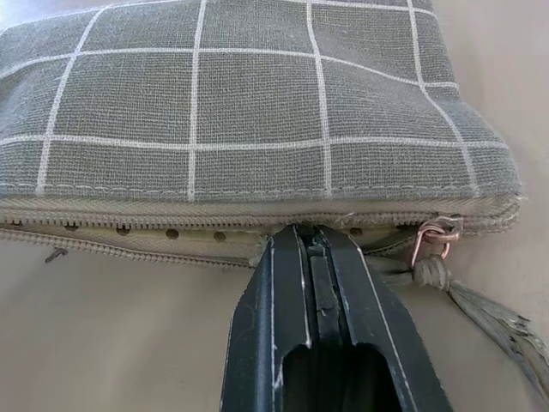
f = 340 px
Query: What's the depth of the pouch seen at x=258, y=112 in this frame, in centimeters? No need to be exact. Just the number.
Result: 10
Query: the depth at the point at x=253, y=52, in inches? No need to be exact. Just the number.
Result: 4
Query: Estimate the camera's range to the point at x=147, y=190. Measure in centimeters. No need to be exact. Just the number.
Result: 9
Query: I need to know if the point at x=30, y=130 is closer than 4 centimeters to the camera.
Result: Nope.
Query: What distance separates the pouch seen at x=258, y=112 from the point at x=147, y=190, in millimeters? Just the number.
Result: 37
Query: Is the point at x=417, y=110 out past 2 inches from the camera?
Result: Yep.
